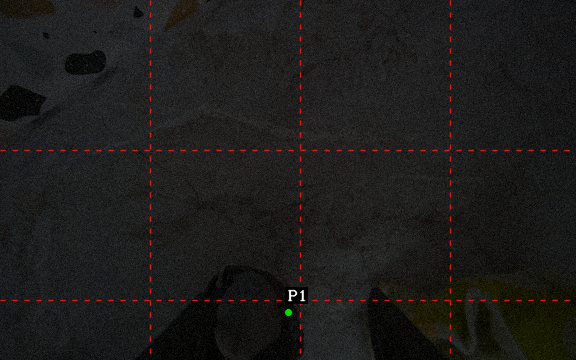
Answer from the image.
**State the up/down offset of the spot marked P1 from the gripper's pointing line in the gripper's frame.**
Down by 5.1 centimeters.

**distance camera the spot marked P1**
~14.3 centimeters.

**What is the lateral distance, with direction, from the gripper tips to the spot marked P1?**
Right by 0.3 centimeters.

